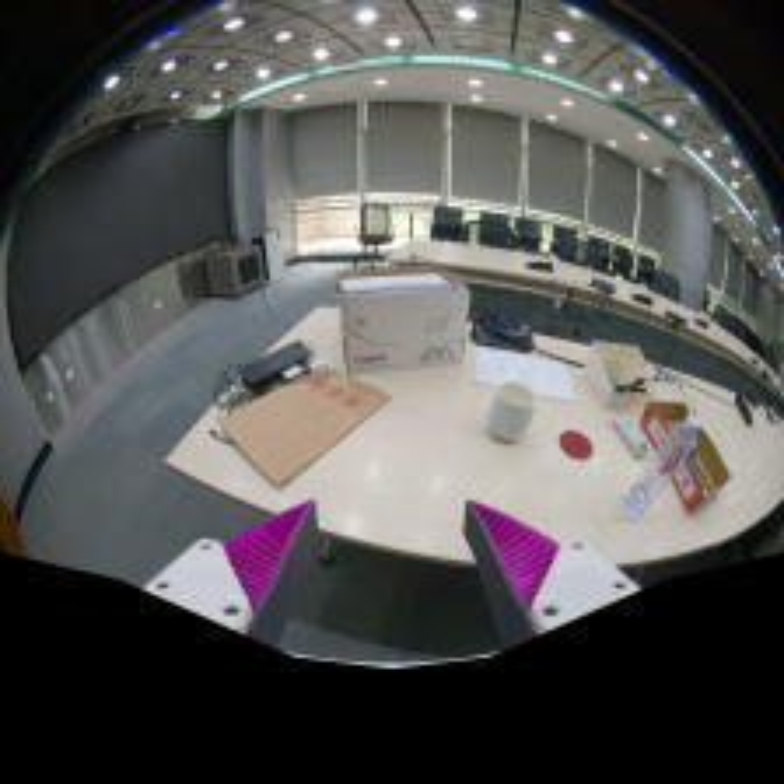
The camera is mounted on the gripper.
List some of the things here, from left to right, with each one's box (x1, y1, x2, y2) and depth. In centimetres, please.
1. black power adapter: [238, 343, 312, 392]; 73.9 cm
2. white cardboard box: [336, 266, 469, 374]; 72.3 cm
3. white paper sheet: [343, 273, 455, 294]; 82.3 cm
4. black office chair: [357, 203, 396, 256]; 460.1 cm
5. black office chair: [430, 206, 462, 242]; 428.6 cm
6. white paper sheet: [476, 346, 574, 402]; 79.6 cm
7. black office chair: [480, 220, 518, 248]; 411.3 cm
8. white mug: [486, 382, 536, 444]; 55.3 cm
9. black office chair: [514, 217, 542, 252]; 424.4 cm
10. black office chair: [553, 228, 581, 266]; 407.8 cm
11. red round coaster: [560, 430, 592, 462]; 59.0 cm
12. small open box: [584, 340, 651, 406]; 73.4 cm
13. black office chair: [588, 238, 609, 273]; 407.6 cm
14. black office chair: [612, 245, 634, 280]; 422.3 cm

